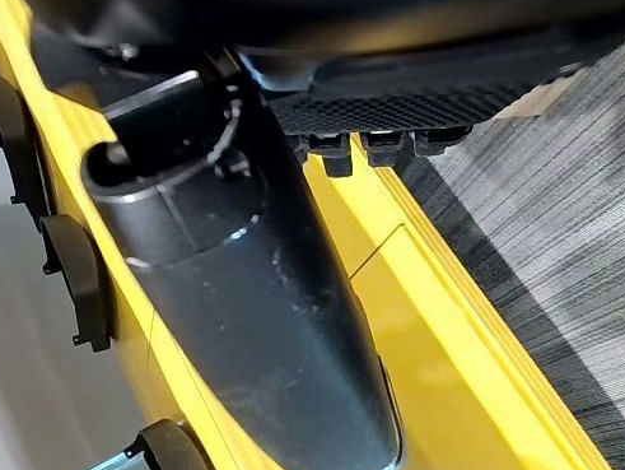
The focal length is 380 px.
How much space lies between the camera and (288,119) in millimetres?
83

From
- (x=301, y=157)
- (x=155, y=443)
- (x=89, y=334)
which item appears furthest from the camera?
(x=89, y=334)

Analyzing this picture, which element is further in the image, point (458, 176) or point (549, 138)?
point (458, 176)

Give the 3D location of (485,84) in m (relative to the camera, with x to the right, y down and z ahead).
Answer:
(0.027, -0.023, 0.061)

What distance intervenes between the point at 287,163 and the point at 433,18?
1.23 inches

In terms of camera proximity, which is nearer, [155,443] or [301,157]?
[301,157]

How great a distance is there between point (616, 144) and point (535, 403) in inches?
15.62

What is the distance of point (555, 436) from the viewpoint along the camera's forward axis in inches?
20.00

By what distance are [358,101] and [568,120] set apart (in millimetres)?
661

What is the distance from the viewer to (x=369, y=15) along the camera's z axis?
5.0 centimetres

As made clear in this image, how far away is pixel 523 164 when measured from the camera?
65.4cm

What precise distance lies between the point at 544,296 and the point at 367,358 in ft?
2.367

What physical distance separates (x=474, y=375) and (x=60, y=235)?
0.632 metres

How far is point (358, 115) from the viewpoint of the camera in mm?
81

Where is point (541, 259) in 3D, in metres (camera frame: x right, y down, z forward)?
(0.413, 0.042, 0.664)

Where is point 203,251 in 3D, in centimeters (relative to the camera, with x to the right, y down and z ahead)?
(-1.7, 0.3, 6.3)

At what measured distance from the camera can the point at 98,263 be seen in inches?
21.41

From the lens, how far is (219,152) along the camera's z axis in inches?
2.33

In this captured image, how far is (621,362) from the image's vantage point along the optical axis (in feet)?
1.945

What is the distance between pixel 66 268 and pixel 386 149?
48.6 centimetres

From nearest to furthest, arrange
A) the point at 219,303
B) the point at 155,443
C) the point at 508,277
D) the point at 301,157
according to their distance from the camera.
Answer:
the point at 219,303 < the point at 301,157 < the point at 155,443 < the point at 508,277

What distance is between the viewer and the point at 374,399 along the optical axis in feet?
0.297

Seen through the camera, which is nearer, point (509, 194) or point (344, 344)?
point (344, 344)
